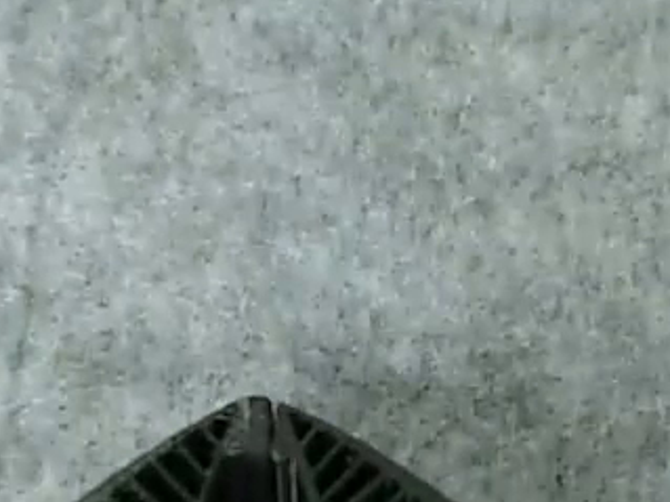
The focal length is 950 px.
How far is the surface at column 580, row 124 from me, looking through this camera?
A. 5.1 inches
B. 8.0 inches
A. 5.1 inches
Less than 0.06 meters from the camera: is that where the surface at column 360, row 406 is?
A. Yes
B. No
B. No
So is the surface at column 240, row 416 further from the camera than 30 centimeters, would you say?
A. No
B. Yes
A. No
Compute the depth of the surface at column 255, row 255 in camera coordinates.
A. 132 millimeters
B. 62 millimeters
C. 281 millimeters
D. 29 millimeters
A. 132 millimeters
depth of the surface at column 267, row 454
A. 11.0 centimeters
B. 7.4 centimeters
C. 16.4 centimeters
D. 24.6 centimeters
A. 11.0 centimeters
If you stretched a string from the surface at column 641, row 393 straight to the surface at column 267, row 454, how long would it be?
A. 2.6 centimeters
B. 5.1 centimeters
B. 5.1 centimeters
